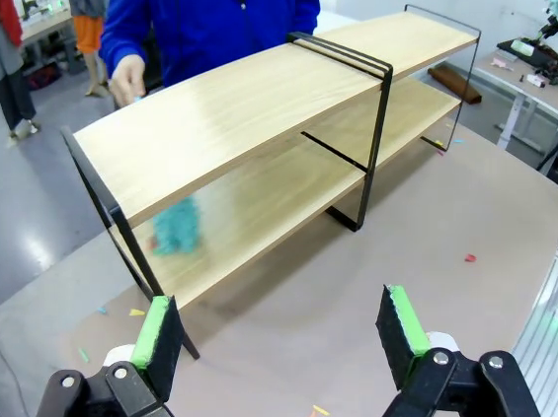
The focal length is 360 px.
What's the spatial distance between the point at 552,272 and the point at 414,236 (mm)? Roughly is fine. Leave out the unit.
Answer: 504
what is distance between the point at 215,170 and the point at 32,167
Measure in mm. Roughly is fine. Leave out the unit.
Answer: 2651
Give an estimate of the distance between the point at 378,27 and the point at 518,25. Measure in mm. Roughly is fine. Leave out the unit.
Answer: 2889
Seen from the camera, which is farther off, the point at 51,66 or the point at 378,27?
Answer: point at 51,66
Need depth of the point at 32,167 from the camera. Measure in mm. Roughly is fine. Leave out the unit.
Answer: 2266
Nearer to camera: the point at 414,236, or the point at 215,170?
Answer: point at 215,170
